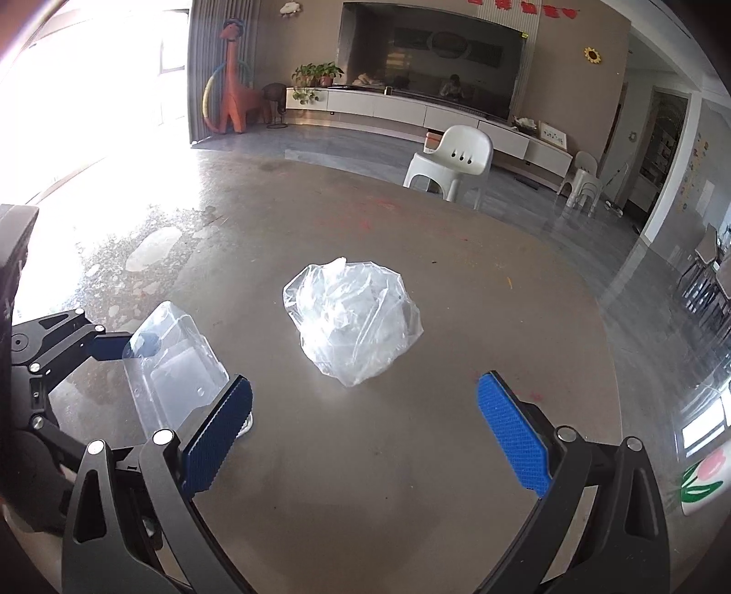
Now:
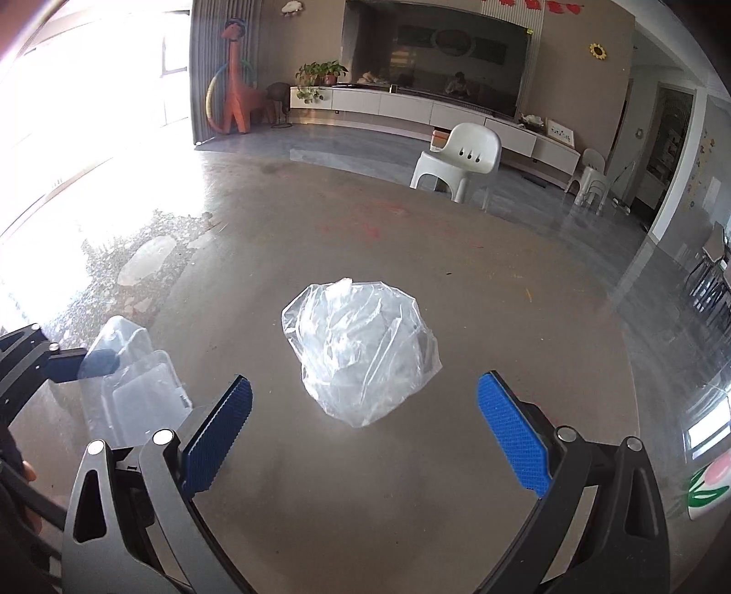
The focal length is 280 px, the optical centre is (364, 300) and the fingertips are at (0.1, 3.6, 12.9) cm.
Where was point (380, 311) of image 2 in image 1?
[370, 284]
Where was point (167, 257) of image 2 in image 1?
[173, 245]
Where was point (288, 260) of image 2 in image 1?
[286, 251]
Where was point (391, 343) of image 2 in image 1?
[379, 310]
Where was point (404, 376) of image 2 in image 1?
[391, 339]
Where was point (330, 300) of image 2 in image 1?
[326, 277]
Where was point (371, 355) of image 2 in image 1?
[362, 323]
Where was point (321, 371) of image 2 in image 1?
[318, 334]
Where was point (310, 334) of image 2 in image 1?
[309, 307]
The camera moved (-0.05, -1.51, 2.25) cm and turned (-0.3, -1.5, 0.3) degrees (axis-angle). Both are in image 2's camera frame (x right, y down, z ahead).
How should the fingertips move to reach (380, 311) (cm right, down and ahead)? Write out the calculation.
In image 1: (370, 284)
Lens distortion: small
Without the rotation = (370, 284) rotated by (0.3, 1.5, -0.3) degrees = (377, 282)
Disparity in y = 282 − 311 = -29 px
Pixels from centre = 282 − 300 = -18 px
Depth = (focal length × move down − pixels from centre × move ahead) ÷ disparity = (280 × (-1.51) − (-18) × 2.25) ÷ (-29) = (-422.8 − (-40.5)) ÷ (-29) = -382.3 ÷ (-29) = 13.2 cm
Right of the camera = (x − centre x) × depth ÷ focal length = (380 − 364) × 13.2 ÷ 280 = 0.8 cm
Down from the camera = (y − centre y) × depth ÷ focal length = (311 − 300) × 13.2 ÷ 280 = 0.5 cm
Offset = (right, down, depth) − fingertips = (0.8, 0.5, 13.2) − (0.1, 3.6, 12.9) = (0.7, -3.1, 0.3) cm
Would the fingertips close on that exact spot? no
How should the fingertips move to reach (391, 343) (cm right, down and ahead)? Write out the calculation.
In image 1: (379, 310)
Lens distortion: small
Without the rotation = (379, 310) rotated by (0.3, 1.5, -0.3) degrees = (386, 308)
Disparity in y = 308 − 343 = -35 px
Pixels from centre = 308 − 300 = 8 px
Depth = (focal length × move down − pixels from centre × move ahead) ÷ disparity = (280 × (-1.51) − 8 × 2.25) ÷ (-35) = (-422.8 − 18) ÷ (-35) = -440.8 ÷ (-35) = 12.6 cm
Right of the camera = (x − centre x) × depth ÷ focal length = (391 − 364) × 12.6 ÷ 280 = 1.2 cm
Down from the camera = (y − centre y) × depth ÷ focal length = (343 − 300) × 12.6 ÷ 280 = 1.9 cm
Offset = (right, down, depth) − fingertips = (1.2, 1.9, 12.6) − (0.1, 3.6, 12.9) = (1.1, -1.7, -0.3) cm
Would the fingertips close on that exact spot? maybe
